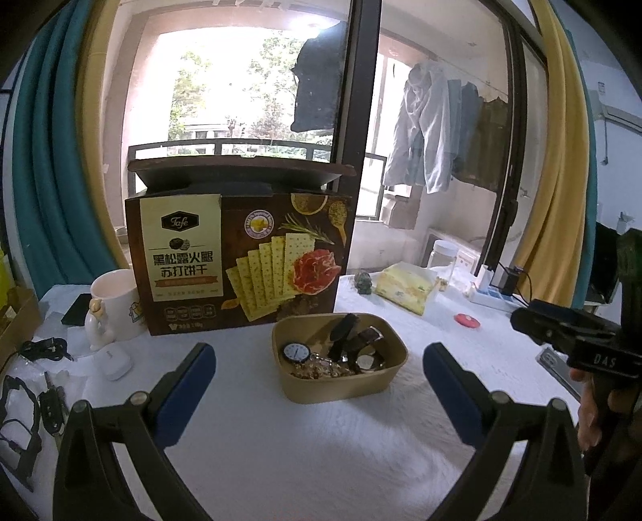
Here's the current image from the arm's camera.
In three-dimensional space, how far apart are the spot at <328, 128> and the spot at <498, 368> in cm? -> 67.8
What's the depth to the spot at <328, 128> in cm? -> 58.1
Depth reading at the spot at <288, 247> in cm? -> 35.3
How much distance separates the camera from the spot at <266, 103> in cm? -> 53.9
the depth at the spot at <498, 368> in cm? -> 32.2
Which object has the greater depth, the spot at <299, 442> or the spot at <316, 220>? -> spot at <316, 220>
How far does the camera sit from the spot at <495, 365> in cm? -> 33.0
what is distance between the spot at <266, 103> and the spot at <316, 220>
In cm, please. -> 44.4
